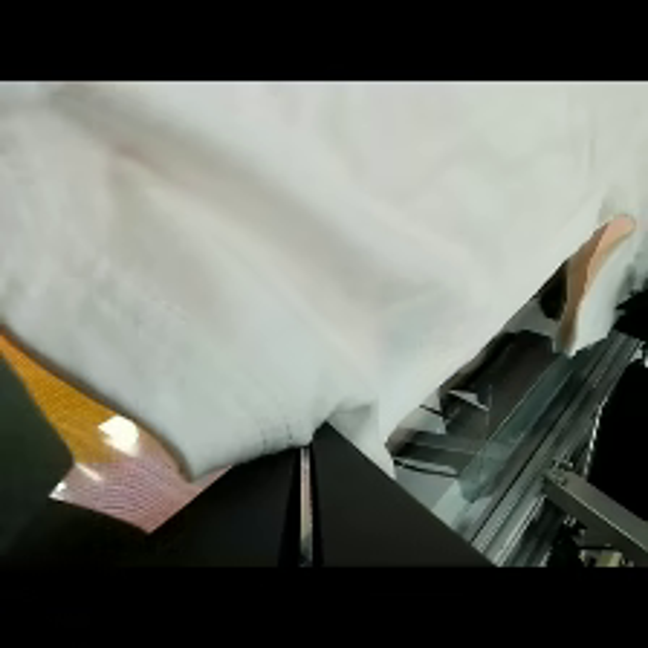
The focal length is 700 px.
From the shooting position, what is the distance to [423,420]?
0.40m

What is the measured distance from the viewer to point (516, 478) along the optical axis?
0.52 m

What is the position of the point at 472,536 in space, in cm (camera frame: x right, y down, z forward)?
(11.7, 13.8, 47.5)

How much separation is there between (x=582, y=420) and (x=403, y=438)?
27.0cm

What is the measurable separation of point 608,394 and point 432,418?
295mm

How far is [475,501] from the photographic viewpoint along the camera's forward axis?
0.45 metres

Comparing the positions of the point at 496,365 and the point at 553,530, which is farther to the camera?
the point at 553,530

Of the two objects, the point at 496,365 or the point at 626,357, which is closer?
the point at 496,365

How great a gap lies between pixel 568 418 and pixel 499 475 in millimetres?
128

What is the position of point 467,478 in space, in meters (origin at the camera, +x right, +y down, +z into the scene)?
(0.099, 0.086, 0.418)

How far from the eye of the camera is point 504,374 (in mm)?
465

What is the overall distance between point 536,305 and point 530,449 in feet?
0.36

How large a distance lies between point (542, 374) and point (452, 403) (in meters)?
0.11

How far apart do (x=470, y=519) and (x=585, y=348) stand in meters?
0.22

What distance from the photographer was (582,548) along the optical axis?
66.1 centimetres

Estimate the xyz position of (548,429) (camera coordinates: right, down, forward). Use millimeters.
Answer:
(194, 74, 546)

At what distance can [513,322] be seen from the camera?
1.580 ft

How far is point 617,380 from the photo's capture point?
0.64 metres

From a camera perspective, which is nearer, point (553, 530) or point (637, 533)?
point (637, 533)

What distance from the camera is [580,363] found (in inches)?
23.06

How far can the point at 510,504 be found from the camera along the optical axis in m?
0.50
